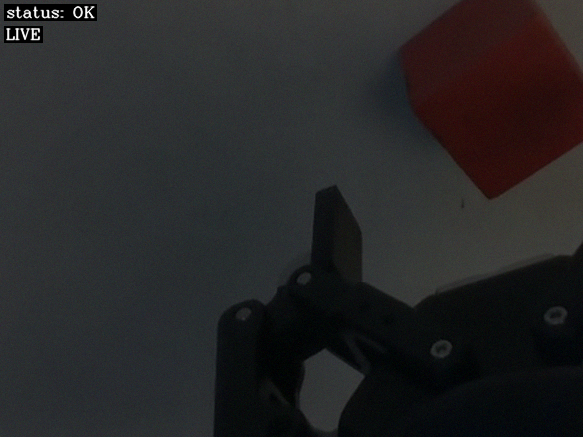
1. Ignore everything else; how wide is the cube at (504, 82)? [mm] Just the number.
50
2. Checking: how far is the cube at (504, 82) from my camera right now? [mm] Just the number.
255
